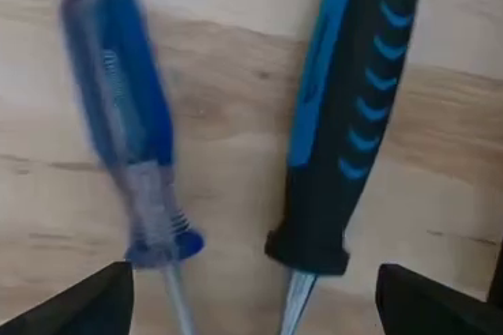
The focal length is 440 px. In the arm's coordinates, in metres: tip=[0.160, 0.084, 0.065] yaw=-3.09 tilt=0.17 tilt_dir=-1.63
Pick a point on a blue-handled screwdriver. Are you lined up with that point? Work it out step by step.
Blue-handled screwdriver: pixel (101, 15)
Spot straight below the gripper: (237, 212)
Gap right in the image ~ -0.048 m
Gap up in the image ~ 0.073 m
Image right, in the arm's axes = (cos(yaw), sin(yaw)) = (cos(-3.09), sin(-3.09)) = (-0.999, -0.052)
Image up, in the arm's axes = (-sin(yaw), cos(yaw)) = (0.052, -0.999)
Move = gap right * image right + gap up * image up = -0.048 * (-0.999, -0.052) + 0.073 * (0.052, -0.999) = (0.052, -0.070) m
Goal = tip + move = (0.160, 0.084) + (0.052, -0.070) = (0.212, 0.014) m
Length of the move = sqrt(0.052**2 + (-0.070)**2) = 0.087 m
Lined up (within 0.02 m)? 0.087 >= 0.02, so no
